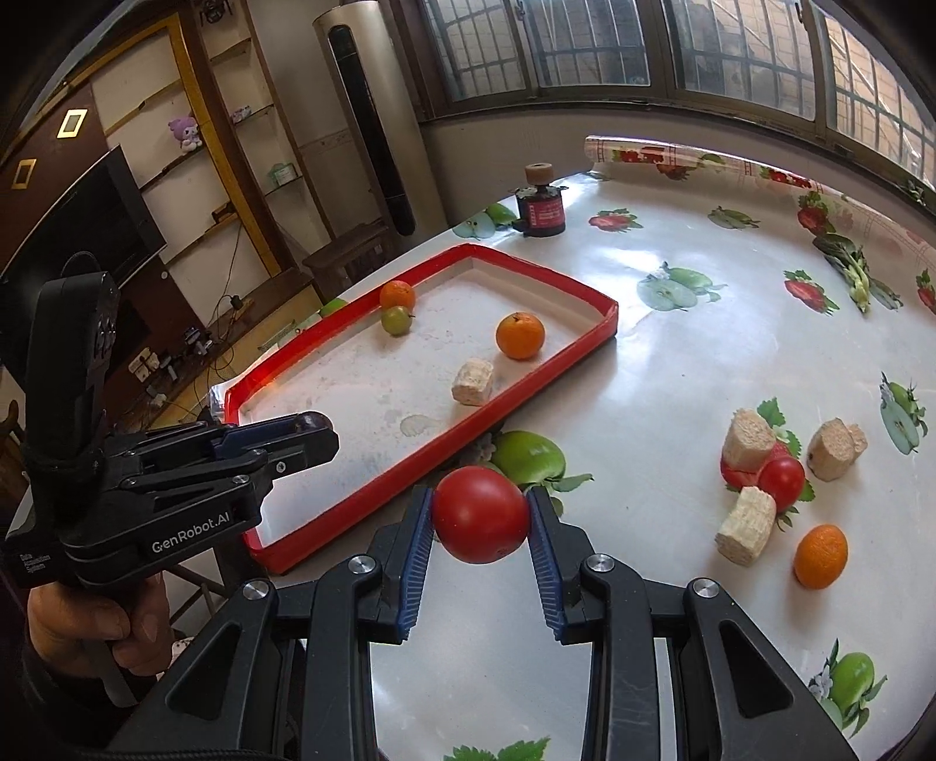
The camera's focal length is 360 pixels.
Of the statements the red tomato seen at (479, 511) is nearer or the big orange seen at (395, 294) is nearer, regarding closeness to the lens, which one holds?
a) the big orange is nearer b) the red tomato is nearer
Answer:
b)
Suppose the image is mirrored top-to-bottom; is the big orange seen at (395, 294) then positioned lower in it than the red tomato seen at (479, 511)?
a) yes b) no
Answer:
a)
If y coordinates were measured upward from the bottom edge of the photo, which of the big orange seen at (395, 294) or the red tomato seen at (479, 511) would have the smaller y?
a) the big orange b) the red tomato
Answer:
b)
If a lamp at the camera lit two equally pale objects, which would get more light, the big orange seen at (395, 294) or the red tomato seen at (479, 511)?
a) the big orange b) the red tomato
Answer:
b)
